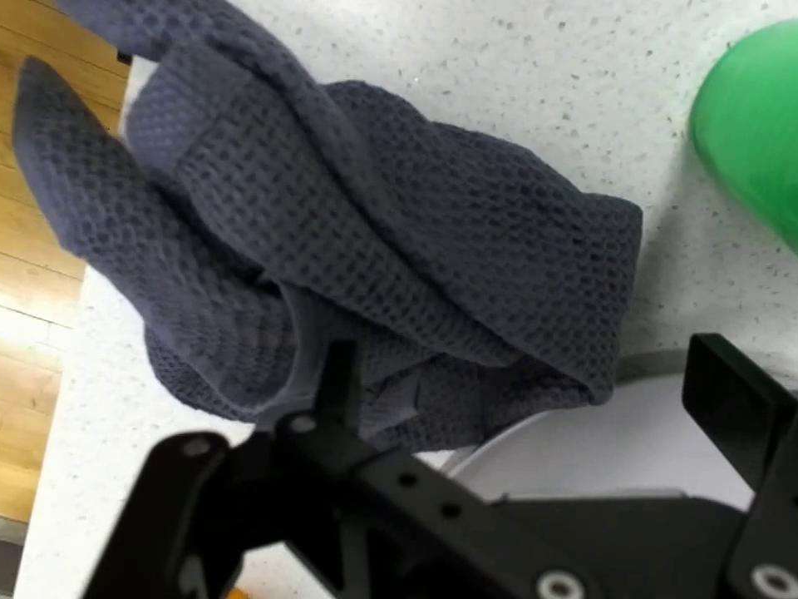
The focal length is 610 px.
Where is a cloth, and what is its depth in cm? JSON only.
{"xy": [301, 217], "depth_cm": 15.2}
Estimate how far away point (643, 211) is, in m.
0.232
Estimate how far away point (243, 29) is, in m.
0.157
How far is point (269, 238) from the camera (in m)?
0.150
